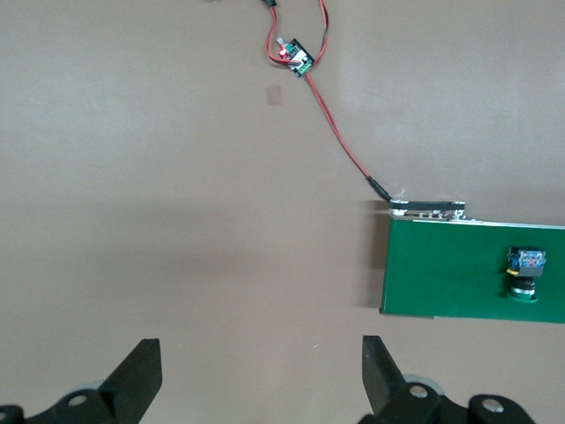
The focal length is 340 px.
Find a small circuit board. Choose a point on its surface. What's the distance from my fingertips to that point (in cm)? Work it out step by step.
Where the fingertips would meet: at (263, 345), depth ≈ 16.4 cm
Small circuit board: at (293, 52), depth ≈ 52.7 cm
Ahead = object depth − fingertip depth = 52.7 − 16.4 = 36.3 cm
Right of the fingertips ≈ 2.3 cm
Down from the fingertips ≈ -31.5 cm
Straight-line distance = √(ahead² + right² + down²) = √(36.3² + 2.3² + (-31.5)²) = 48.1 cm
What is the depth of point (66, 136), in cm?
56.9
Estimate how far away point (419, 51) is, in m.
0.53
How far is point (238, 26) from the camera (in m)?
0.53
